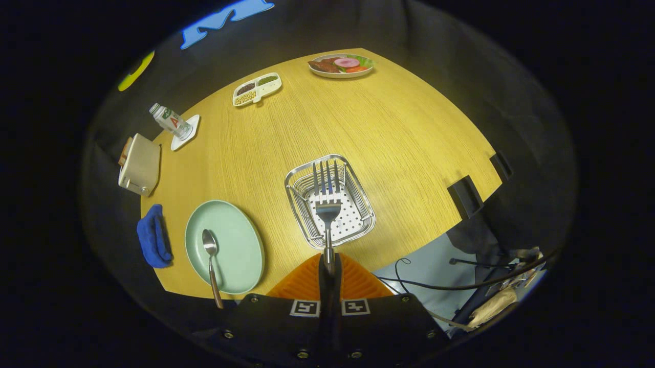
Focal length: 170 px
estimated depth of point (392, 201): 258 millimetres.
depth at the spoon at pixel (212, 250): 250 millimetres.
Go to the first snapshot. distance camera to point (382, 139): 296 millimetres.
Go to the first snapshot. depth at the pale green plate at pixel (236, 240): 260 millimetres.
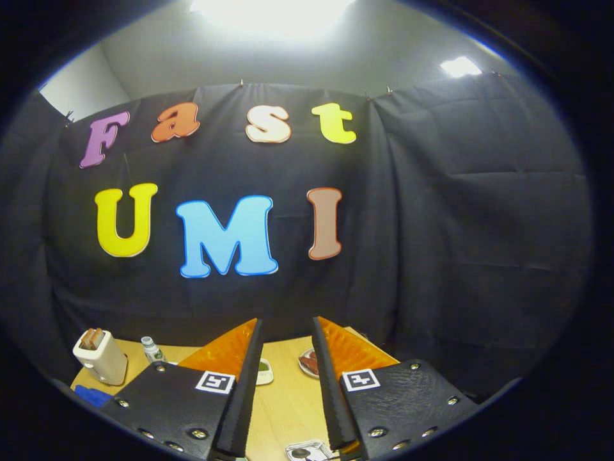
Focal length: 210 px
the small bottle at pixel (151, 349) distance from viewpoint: 373 millimetres.
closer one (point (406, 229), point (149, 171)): Point (149, 171).
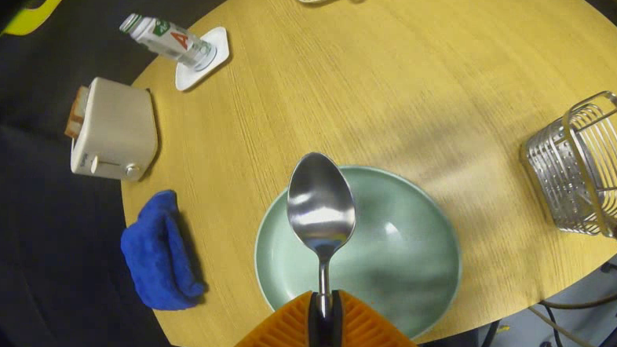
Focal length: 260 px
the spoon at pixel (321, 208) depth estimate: 143 millimetres.
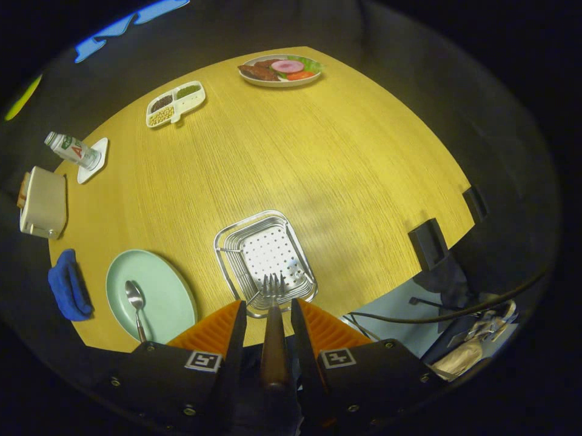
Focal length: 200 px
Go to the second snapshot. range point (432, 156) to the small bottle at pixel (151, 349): 1259 millimetres.
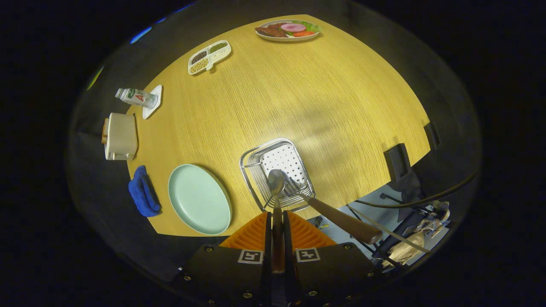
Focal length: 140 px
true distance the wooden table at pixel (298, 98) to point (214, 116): 198 millimetres.
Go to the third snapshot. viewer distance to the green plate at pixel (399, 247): 217 millimetres.
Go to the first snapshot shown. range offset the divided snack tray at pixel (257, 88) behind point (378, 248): 155 millimetres.
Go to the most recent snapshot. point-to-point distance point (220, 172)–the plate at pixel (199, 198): 108 millimetres.
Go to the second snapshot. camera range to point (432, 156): 709 millimetres.
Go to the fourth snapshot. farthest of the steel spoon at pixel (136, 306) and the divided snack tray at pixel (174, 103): The divided snack tray.
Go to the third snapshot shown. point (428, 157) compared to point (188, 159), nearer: Point (428, 157).
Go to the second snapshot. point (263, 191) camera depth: 741 millimetres.
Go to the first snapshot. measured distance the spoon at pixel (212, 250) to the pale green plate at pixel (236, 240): 71 millimetres.
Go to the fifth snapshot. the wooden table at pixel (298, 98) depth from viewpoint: 259 millimetres.
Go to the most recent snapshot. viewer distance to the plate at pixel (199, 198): 305 millimetres.
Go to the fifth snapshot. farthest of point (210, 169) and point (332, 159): Point (210, 169).
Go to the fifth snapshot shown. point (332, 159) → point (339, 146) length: 31 millimetres.
